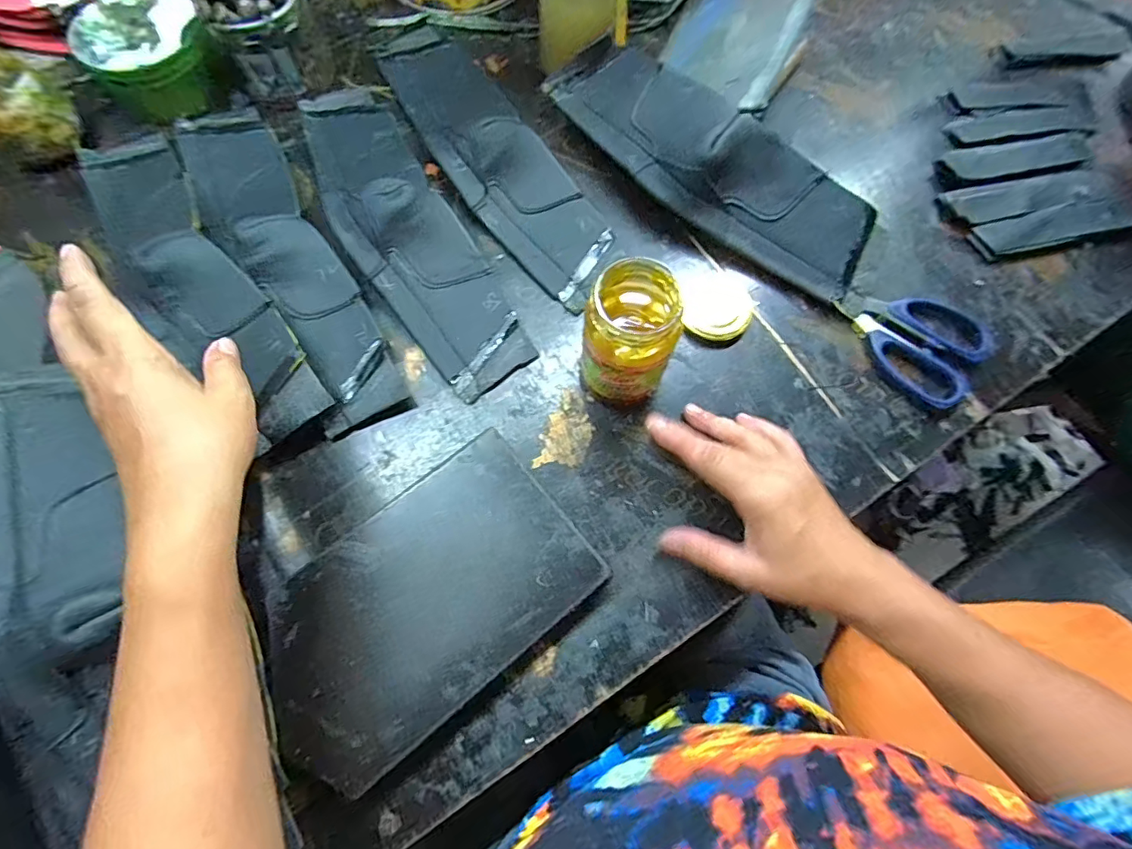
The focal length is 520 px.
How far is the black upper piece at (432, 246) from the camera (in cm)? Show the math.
Endpoints: (315, 98), (497, 384)
Actual size ~ 27.2 cm
Size in the image = sqrt((497 - 315)**2 + (384 - 98)**2) = 339 px
Depth = focal length * actual size / size in the image = 520 * 27.2 / 339 = 41.7 cm
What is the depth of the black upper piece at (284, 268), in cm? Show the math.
Endpoints: (205, 117), (371, 420)
Actual size ~ 27.6 cm
Size in the image = sqrt((371 - 205)**2 + (420 - 117)**2) = 345 px
Depth = focal length * actual size / size in the image = 520 * 27.6 / 345 = 41.6 cm
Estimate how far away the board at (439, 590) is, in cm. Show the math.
Endpoints: (281, 751), (563, 511)
Actual size ~ 24.2 cm
Size in the image = sqrt((563 - 281)**2 + (751 - 511)**2) = 370 px
Depth = focal length * actual size / size in the image = 520 * 24.2 / 370 = 34.0 cm
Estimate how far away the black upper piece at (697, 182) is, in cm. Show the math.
Endpoints: (565, 69), (857, 263)
Actual size ~ 28.8 cm
Size in the image = sqrt((857 - 565)**2 + (263 - 69)**2) = 351 px
Depth = focal length * actual size / size in the image = 520 * 28.8 / 351 = 42.7 cm
